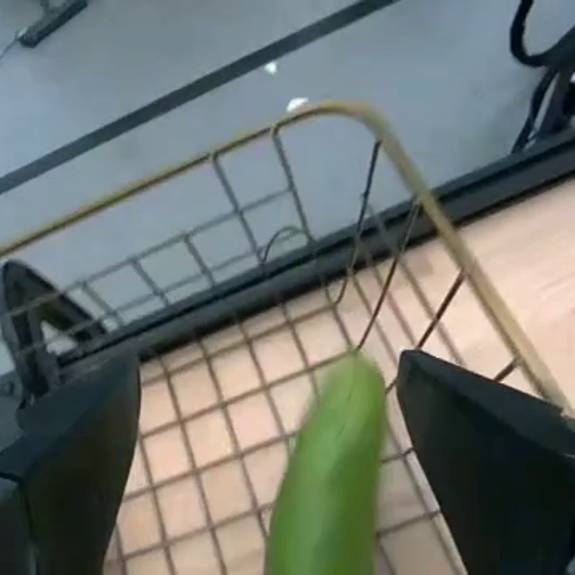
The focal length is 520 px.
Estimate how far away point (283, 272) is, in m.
0.286
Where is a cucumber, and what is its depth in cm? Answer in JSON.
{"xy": [326, 500], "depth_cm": 18.3}
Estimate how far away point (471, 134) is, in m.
1.253
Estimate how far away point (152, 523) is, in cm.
26.6
